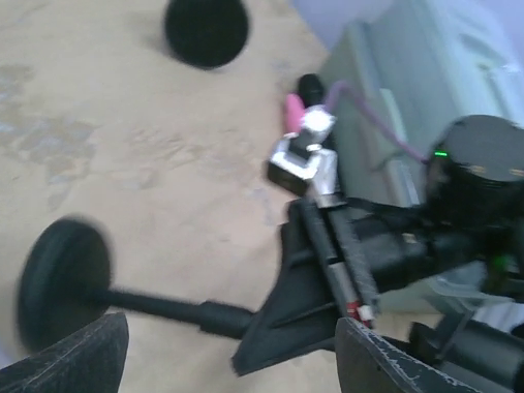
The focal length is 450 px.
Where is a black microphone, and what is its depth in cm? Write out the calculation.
Position in the image: (206, 23)
Edge pixels: (164, 34), (248, 34)
Size in the image = 248 − 164 = 84 px
Real size ≈ 10.4 cm
Depth = focal length × real size ÷ size in the image = 450 × 10.4 ÷ 84 = 55.7 cm
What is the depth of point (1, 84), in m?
0.442
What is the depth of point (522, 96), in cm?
54.8
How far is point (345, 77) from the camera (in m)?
0.632
